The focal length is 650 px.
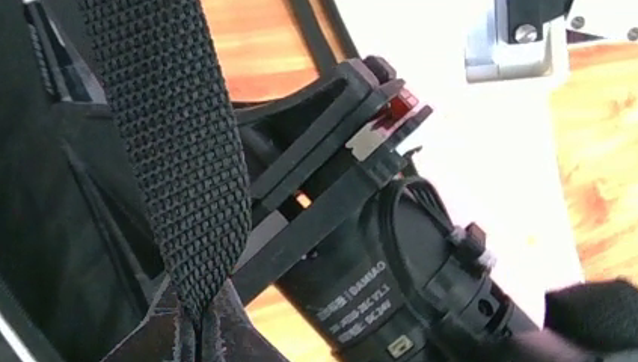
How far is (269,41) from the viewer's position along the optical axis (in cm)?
41.7

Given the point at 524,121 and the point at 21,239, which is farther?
the point at 524,121

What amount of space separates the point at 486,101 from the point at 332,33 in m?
0.138

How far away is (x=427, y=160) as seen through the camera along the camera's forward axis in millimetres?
489

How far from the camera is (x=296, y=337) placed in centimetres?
44.5

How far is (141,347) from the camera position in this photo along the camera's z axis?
0.302 feet

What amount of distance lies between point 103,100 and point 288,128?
0.279ft

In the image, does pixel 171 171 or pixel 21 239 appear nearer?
pixel 171 171

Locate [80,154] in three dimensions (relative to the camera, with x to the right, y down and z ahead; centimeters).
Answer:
(-8.9, -1.0, 23.3)

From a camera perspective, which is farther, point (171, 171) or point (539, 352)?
point (539, 352)

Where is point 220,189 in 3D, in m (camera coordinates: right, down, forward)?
(-0.017, 0.001, 0.108)

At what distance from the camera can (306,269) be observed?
8.32 inches

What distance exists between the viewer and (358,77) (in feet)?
0.626

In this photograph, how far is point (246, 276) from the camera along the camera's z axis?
0.206 m

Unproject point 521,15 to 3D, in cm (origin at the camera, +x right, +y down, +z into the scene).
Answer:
(5.5, -4.6, 19.5)

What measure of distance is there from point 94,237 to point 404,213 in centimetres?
18.9

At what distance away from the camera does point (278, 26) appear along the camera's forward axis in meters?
0.421

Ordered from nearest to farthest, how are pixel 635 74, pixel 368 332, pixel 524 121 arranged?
pixel 368 332 < pixel 524 121 < pixel 635 74

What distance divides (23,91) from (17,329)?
0.398 ft

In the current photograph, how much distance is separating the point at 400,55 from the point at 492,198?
5.43 inches

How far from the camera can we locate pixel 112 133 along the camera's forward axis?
0.231 m

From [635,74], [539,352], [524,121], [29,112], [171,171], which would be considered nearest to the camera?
[171,171]

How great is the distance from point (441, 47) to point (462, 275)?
0.298 metres
